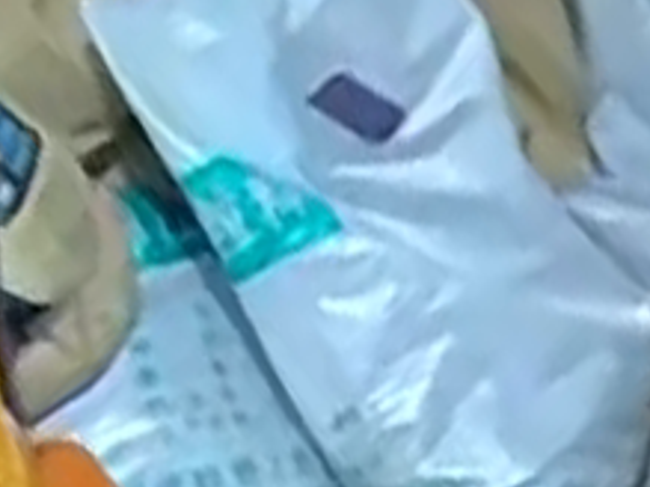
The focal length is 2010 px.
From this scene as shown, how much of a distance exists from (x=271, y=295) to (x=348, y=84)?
19.9 cm

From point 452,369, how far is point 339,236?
7.05 inches

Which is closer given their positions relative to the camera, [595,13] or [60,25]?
[60,25]

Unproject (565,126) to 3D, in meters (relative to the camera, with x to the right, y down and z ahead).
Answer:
(0.276, -0.135, 2.301)

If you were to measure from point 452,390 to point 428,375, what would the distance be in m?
0.031

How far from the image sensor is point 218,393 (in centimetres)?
188.8

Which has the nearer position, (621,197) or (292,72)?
(292,72)

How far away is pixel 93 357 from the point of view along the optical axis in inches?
70.86

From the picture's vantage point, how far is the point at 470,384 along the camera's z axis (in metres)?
1.877

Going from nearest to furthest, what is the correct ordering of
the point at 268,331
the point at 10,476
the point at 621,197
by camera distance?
the point at 10,476 → the point at 268,331 → the point at 621,197

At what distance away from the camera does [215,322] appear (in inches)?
75.32

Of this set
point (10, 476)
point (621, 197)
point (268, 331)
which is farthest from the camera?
point (621, 197)

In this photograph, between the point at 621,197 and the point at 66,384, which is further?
the point at 621,197

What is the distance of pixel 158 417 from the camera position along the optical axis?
1818 mm

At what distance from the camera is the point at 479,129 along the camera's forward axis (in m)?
1.857

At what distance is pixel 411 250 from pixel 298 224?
0.438ft

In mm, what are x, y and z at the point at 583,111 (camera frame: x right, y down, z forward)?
(300, -154, 2326)

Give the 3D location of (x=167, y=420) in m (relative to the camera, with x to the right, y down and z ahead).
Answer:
(-0.141, 0.159, 1.821)

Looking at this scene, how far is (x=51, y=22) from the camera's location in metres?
1.779

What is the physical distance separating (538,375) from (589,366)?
2.28 inches

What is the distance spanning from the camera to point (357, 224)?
1.808 meters

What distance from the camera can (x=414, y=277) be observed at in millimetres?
1848

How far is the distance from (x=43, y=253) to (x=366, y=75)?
2.589 ft
